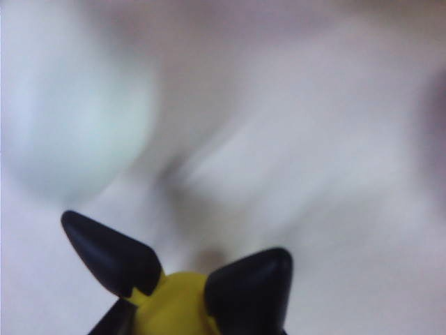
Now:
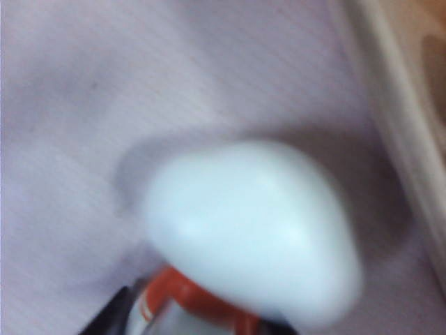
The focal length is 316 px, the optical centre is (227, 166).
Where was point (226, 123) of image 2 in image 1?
out of view
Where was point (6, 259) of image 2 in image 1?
out of view
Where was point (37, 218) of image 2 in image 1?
out of view
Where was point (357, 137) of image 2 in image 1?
out of view
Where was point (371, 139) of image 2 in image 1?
out of view
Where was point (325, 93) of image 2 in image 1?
out of view
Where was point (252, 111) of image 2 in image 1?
out of view
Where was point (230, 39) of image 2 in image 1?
out of view
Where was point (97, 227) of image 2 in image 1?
out of view
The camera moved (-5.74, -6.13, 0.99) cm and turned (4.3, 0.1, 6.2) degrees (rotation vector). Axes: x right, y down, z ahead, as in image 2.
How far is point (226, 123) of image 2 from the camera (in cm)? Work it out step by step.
In image 1: out of view, so can't triangulate
Depth by eye ≈ 9.8 cm
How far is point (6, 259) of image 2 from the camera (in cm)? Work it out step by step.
In image 1: out of view, so can't triangulate
Depth by eye ≈ 10.2 cm
